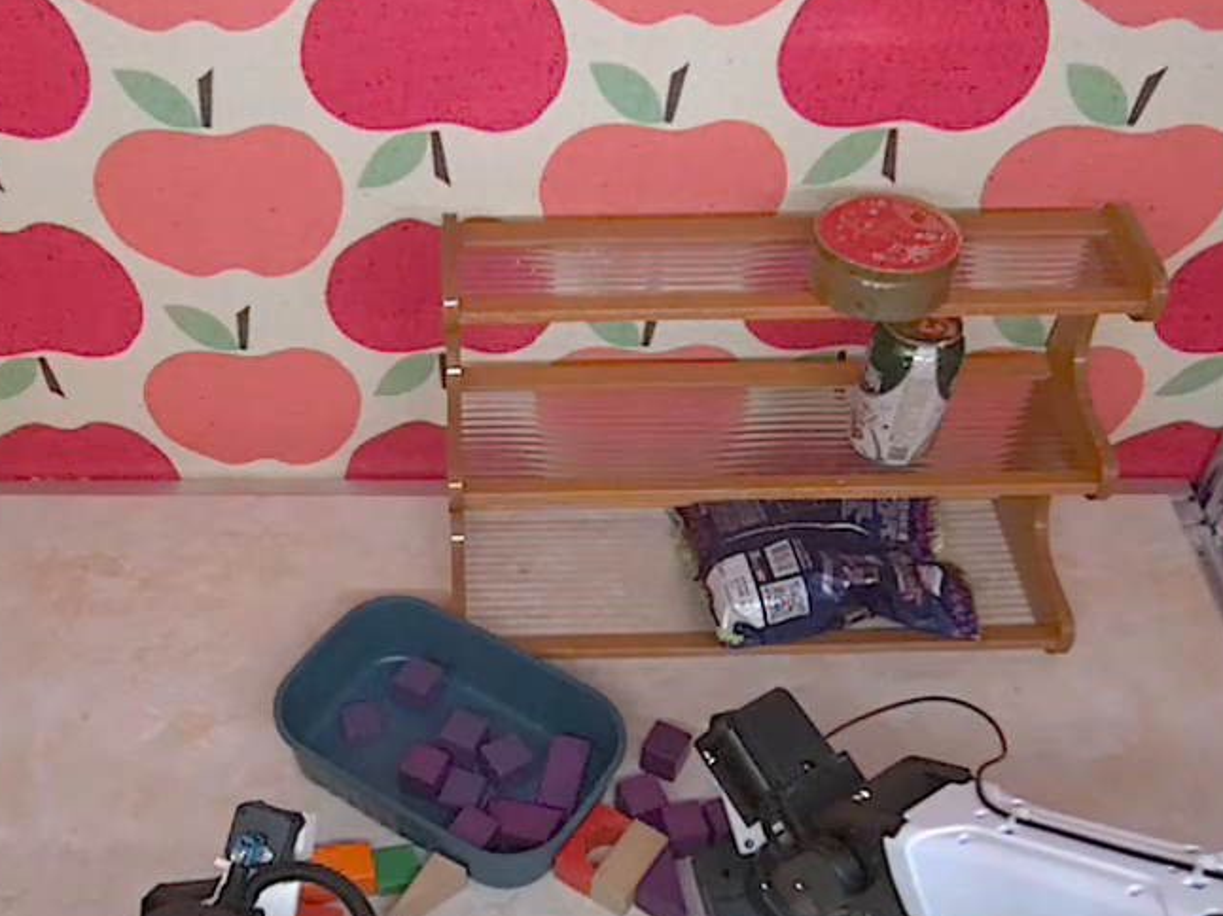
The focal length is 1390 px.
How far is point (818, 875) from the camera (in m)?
0.703
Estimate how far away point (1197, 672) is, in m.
1.116
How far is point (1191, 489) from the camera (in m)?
1.258
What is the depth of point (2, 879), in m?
0.998
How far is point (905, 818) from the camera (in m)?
0.670
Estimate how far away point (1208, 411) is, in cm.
120.7
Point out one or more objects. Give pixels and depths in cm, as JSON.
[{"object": "teal plastic storage bin", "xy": [428, 727], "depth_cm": 104.7}, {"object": "purple snack bag", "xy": [769, 566], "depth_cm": 107.7}, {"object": "wooden three-tier shelf", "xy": [671, 432], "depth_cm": 121.7}]
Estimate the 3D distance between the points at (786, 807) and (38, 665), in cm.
64.4
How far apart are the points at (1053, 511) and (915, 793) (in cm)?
53.8
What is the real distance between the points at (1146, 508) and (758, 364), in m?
0.380
